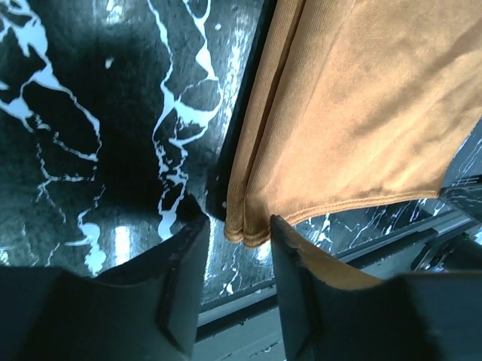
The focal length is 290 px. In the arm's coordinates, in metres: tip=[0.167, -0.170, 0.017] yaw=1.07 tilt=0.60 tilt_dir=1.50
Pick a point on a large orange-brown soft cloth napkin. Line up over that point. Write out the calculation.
Large orange-brown soft cloth napkin: at (365, 104)
Going straight down, the gripper lands at: (238, 221)
Error right in the image ≈ 0.089 m
Error up in the image ≈ 0.042 m
Image right, in the arm's axes = (cos(yaw), sin(yaw)) = (cos(1.07), sin(1.07)) = (0.480, 0.877)
Image up, in the arm's axes = (-sin(yaw), cos(yaw)) = (-0.877, 0.480)
Move = error right * image right + error up * image up = 0.089 * (0.480, 0.877) + 0.042 * (-0.877, 0.480) = (0.006, 0.098) m
New position = tip + move = (0.167, -0.170) + (0.006, 0.098) = (0.173, -0.072) m
Length of the move = sqrt(0.006^2 + 0.098^2) = 0.098 m
Lined up to begin with (within 0.02 m)? 0.098 >= 0.02, so no
